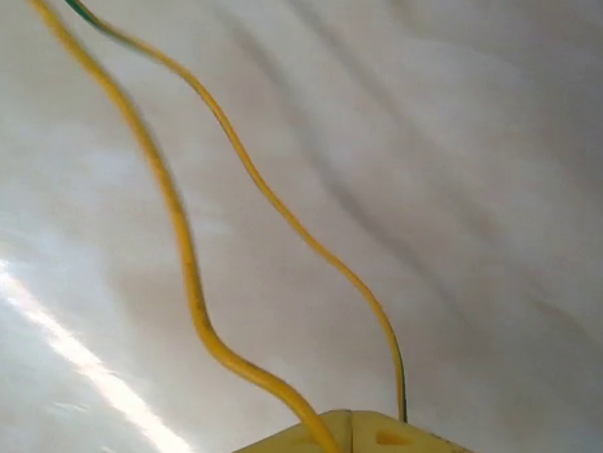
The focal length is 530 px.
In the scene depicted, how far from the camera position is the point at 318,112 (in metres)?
0.14

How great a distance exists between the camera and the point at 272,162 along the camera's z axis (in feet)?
0.47

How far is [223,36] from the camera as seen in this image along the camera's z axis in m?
0.14

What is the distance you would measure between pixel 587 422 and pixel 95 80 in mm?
166

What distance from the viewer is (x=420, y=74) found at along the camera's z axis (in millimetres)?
144

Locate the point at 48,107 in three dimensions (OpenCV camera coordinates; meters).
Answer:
(-0.066, -0.031, 0.145)

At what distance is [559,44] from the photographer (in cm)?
14.3

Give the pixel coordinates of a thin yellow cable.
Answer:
(193, 283)

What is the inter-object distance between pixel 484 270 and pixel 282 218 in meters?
0.06

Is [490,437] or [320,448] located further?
[490,437]

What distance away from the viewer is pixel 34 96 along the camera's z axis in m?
0.14

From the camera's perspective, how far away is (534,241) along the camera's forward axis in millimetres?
143

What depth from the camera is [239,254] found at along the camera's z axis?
14.4cm

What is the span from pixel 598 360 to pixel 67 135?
0.16m

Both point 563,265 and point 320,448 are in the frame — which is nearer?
point 320,448

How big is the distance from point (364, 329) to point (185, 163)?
0.216 ft

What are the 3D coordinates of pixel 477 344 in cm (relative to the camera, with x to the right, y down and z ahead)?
(5.0, 3.3, 14.3)
